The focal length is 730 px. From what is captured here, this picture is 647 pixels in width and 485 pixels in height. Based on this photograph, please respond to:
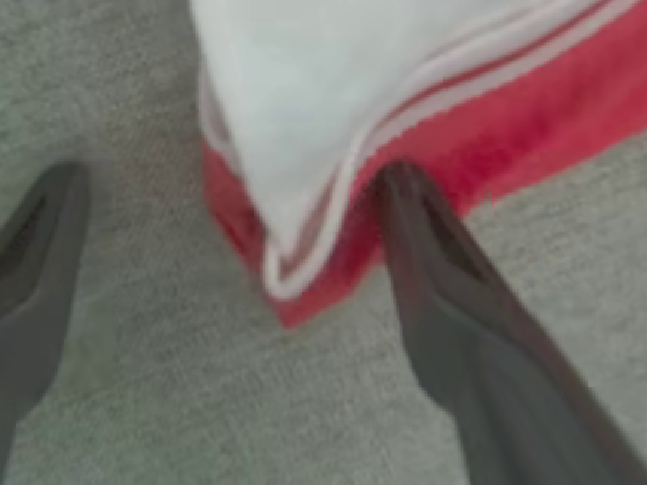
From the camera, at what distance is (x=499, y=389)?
0.251ft

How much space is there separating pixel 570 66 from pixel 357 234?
3.6 centimetres

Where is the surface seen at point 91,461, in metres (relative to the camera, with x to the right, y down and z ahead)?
(-0.036, 0.034, 0.112)

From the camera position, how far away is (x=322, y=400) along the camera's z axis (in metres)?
0.120

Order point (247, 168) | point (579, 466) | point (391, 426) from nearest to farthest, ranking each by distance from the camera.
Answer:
point (579, 466), point (247, 168), point (391, 426)

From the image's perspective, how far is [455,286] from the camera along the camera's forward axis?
0.278 ft

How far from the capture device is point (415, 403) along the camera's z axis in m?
0.126

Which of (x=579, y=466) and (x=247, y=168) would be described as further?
(x=247, y=168)

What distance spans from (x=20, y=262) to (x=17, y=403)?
0.015 m

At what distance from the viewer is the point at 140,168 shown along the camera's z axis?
92mm

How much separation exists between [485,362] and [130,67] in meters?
0.052

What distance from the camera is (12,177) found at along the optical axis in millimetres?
88

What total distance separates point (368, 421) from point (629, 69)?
2.62 inches

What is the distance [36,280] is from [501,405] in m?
0.049

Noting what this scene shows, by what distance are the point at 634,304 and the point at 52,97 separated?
0.323 feet

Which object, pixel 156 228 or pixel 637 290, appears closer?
pixel 156 228

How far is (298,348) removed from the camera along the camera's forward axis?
0.113 metres

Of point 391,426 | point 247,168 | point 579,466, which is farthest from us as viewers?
point 391,426

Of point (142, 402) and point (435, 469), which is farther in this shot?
point (435, 469)

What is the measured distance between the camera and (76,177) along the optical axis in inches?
3.42

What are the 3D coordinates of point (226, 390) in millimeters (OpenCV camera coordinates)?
(-15, 22, 113)

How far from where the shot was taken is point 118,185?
9.3cm

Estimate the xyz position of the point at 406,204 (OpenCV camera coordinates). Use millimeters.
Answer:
(11, -5, 96)
